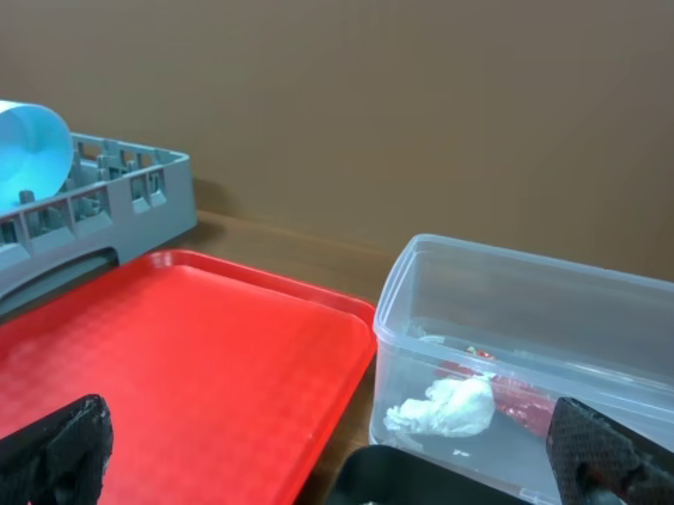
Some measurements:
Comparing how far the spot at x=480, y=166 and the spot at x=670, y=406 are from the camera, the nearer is the spot at x=670, y=406.
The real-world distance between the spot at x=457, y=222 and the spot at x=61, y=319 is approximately 454 mm.
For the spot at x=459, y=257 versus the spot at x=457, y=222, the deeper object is the spot at x=457, y=222.
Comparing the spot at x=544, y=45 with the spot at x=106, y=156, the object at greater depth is the spot at x=106, y=156.
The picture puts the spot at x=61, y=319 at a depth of 417 mm.
